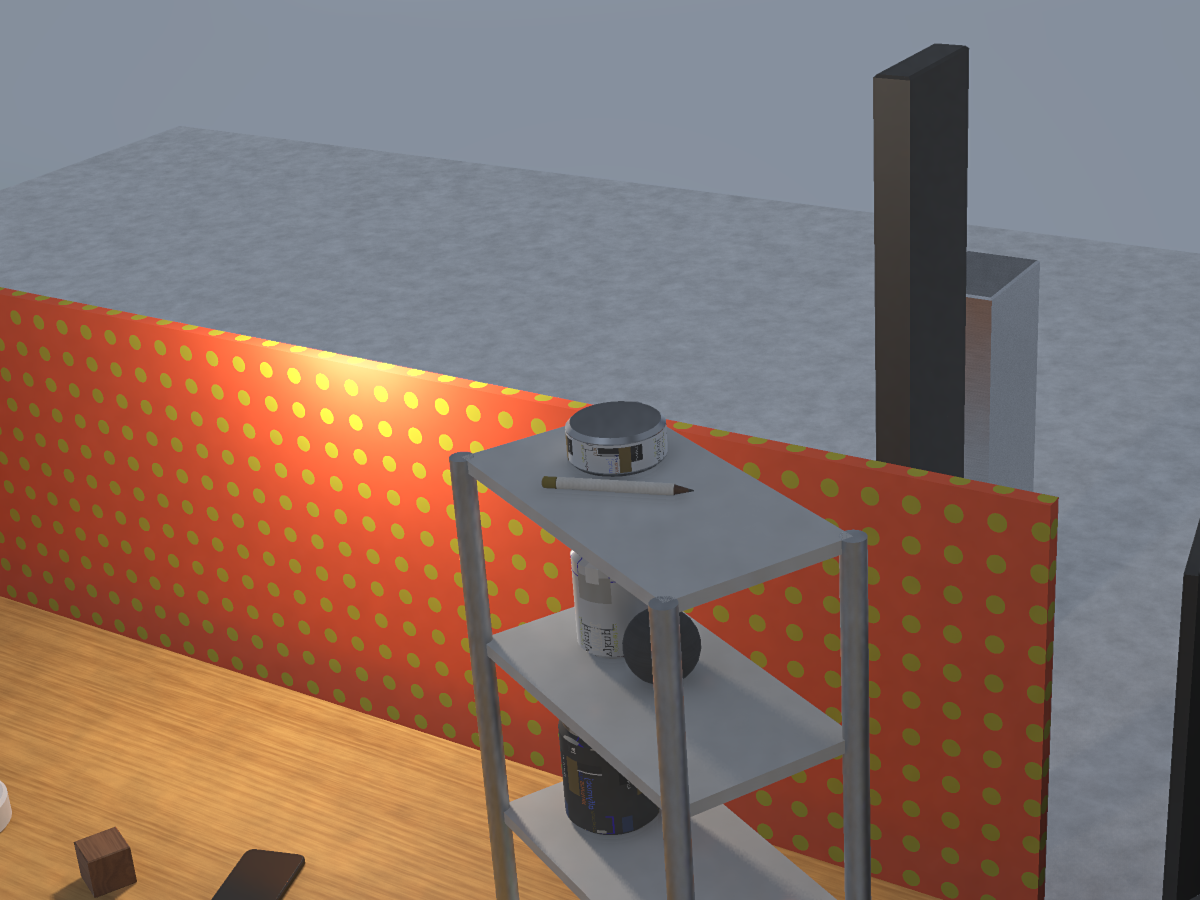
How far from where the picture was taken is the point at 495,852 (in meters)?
1.825

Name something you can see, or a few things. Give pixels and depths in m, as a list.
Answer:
- cube [105, 862]: 2.035 m
- can [616, 438]: 1.595 m

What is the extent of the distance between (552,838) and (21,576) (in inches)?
50.00

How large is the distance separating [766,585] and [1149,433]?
9.546 ft

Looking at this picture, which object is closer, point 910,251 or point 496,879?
point 496,879

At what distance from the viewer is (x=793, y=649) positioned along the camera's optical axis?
6.623ft

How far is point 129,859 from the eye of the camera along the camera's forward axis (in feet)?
6.724

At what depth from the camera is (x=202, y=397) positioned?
2387mm

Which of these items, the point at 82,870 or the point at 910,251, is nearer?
the point at 82,870

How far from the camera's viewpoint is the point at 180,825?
2.155 metres

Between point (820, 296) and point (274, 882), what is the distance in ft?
12.733

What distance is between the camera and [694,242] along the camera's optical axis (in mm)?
6204

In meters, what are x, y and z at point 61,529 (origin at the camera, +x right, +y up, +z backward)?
(-0.735, -0.109, -2.657)

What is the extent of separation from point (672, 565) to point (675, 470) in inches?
6.59

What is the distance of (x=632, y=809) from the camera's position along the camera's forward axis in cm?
174.8

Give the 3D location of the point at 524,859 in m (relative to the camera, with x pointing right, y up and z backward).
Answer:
(-0.080, -0.433, -2.056)

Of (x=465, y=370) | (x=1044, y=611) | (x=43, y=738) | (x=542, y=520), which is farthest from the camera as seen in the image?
(x=465, y=370)

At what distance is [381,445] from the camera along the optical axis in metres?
2.244
